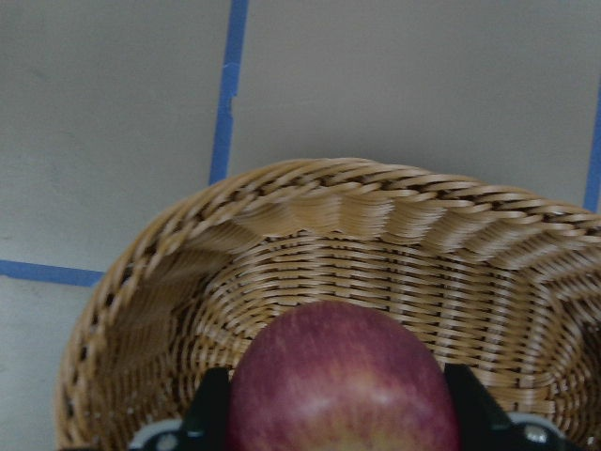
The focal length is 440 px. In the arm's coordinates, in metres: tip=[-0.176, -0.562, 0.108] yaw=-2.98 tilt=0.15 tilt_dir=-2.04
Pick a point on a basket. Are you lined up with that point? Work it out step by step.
Basket: pixel (485, 268)
Going straight down, the gripper lands at: (334, 382)
Gap right in the picture ≈ 0.102 m
Gap up in the picture ≈ 0.032 m
Picture right, in the arm's axes = (cos(yaw), sin(yaw)) = (cos(-2.98), sin(-2.98)) = (-0.987, -0.161)
Picture up, in the arm's axes = (-sin(yaw), cos(yaw)) = (0.161, -0.987)
Move = gap right * picture right + gap up * picture up = 0.102 * (-0.987, -0.161) + 0.032 * (0.161, -0.987) = (-0.096, -0.048) m
Target = tip + move = (-0.176, -0.562) + (-0.096, -0.048) = (-0.272, -0.610) m
Length of the move = sqrt((-0.096)^2 + (-0.048)^2) = 0.107 m
Lined up (within 0.02 m)? 0.107 >= 0.02, so no
